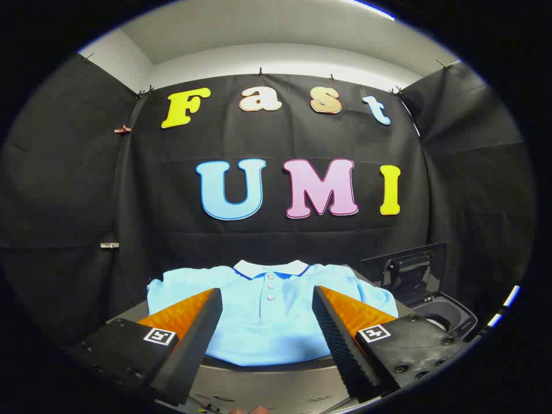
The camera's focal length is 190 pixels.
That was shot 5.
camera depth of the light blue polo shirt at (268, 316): 0.195 m
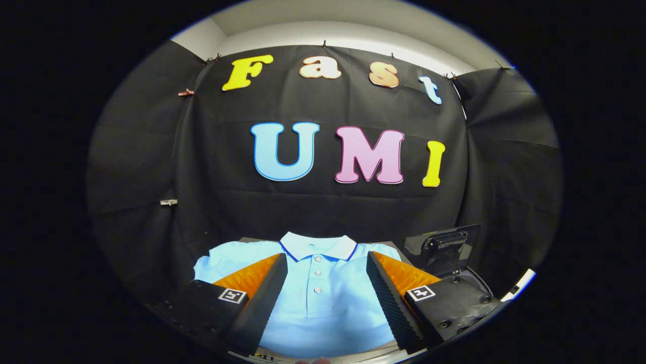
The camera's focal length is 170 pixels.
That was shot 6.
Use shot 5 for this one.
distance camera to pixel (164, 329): 0.065 m
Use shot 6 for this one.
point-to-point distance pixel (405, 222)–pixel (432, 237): 0.473 m
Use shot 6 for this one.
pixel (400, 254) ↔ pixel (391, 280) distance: 0.242 m
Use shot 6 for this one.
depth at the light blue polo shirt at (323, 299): 0.168 m
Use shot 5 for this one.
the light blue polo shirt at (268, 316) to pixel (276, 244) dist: 0.638 m
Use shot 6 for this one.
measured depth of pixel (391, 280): 0.088 m
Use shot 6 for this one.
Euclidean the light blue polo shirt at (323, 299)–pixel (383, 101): 0.960 m
